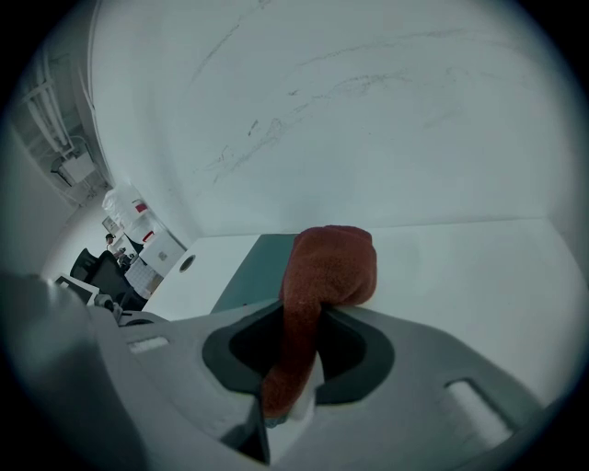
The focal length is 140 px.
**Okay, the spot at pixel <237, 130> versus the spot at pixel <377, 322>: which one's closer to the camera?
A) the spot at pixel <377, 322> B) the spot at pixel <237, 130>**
A

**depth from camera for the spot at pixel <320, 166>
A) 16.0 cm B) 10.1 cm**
A

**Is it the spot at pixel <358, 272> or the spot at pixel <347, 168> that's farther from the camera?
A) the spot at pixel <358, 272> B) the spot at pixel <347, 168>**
B

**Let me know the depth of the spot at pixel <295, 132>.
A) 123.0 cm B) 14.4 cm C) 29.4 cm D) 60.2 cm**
B

